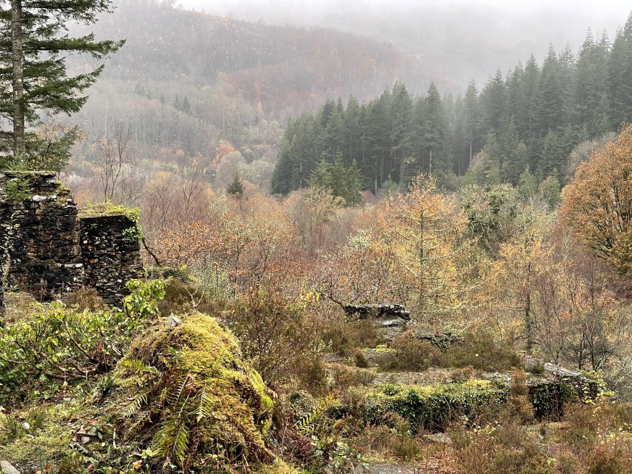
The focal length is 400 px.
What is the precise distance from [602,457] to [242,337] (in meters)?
4.72

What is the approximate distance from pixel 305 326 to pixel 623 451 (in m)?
5.42

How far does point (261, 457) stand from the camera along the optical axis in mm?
2334

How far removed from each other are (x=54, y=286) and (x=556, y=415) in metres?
10.8

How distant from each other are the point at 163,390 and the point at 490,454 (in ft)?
14.5

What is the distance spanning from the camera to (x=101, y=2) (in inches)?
448

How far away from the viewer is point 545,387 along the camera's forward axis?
26.1ft

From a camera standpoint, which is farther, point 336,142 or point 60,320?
point 336,142

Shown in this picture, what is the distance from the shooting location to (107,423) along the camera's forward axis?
2.40 m

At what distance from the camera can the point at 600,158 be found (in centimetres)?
2400

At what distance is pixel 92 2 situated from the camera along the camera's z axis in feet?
37.1

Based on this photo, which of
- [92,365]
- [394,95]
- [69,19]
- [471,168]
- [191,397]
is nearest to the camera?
[191,397]

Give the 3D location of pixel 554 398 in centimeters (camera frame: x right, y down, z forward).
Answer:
(476, 322, 798)

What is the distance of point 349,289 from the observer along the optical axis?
1791cm

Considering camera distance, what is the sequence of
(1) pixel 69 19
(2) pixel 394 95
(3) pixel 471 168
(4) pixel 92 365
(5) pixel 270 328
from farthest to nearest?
1. (2) pixel 394 95
2. (3) pixel 471 168
3. (1) pixel 69 19
4. (5) pixel 270 328
5. (4) pixel 92 365

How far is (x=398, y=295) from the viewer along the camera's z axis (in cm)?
1864

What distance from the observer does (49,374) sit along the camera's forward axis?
142 inches

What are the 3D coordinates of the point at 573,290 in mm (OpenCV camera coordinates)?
(9891, 2049, 15344)

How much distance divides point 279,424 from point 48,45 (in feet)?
43.8

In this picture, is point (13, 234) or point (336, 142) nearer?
point (13, 234)

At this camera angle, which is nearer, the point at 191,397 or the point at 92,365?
the point at 191,397

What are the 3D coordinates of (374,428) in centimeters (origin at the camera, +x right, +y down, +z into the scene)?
(86, 281, 588)

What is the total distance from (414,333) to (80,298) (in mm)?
8054
